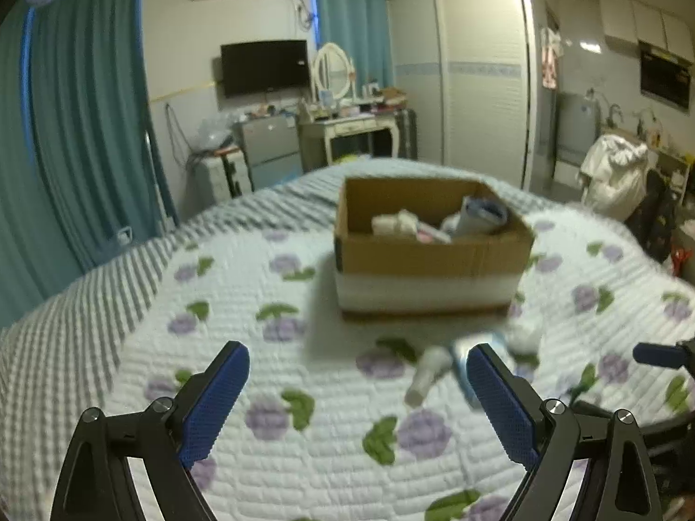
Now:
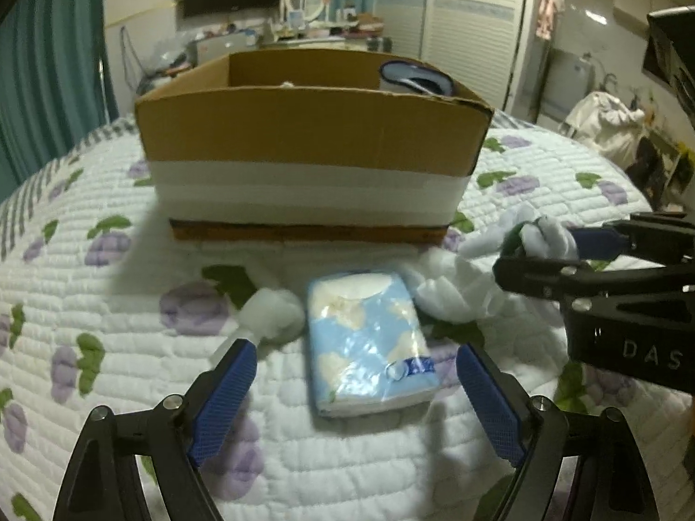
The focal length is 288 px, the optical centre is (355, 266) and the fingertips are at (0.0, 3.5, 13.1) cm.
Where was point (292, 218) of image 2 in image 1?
[430, 307]
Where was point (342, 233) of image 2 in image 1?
[453, 313]
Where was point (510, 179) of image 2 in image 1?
[543, 260]
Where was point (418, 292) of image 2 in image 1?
[506, 340]
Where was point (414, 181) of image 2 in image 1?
[495, 282]
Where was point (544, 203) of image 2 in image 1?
[566, 274]
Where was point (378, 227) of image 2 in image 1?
[474, 307]
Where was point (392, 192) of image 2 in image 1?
[482, 289]
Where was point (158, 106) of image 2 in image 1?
[354, 249]
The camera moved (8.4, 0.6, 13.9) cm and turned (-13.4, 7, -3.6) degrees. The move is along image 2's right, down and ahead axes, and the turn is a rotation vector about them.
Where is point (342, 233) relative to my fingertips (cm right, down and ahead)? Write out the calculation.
Match in image 1: (453, 313)
Lens distortion: too large to triangulate
Estimated depth: about 19.3 cm
Right of the camera = (x - centre x) * depth / focal length = (342 - 355) * 19.3 / 288 = -0.9 cm
Down from the camera = (y - centre y) * depth / focal length = (233 - 266) * 19.3 / 288 = -2.2 cm
Offset = (right, down, depth) - fingertips = (-0.9, -2.2, 19.3) - (0.0, 3.5, 13.1) = (-0.9, -5.7, 6.2) cm
Would the fingertips close on that exact spot? no
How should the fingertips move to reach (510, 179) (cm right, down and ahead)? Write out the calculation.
Match in image 1: (543, 260)
Lens distortion: too large to triangulate
Estimated depth: about 25.1 cm
Right of the camera: about 15.7 cm
Down from the camera: about -8.8 cm
Offset = (right, down, depth) - fingertips = (15.7, -8.8, 25.1) - (0.0, 3.5, 13.1) = (15.7, -12.3, 12.0) cm
Would the fingertips close on that exact spot? no
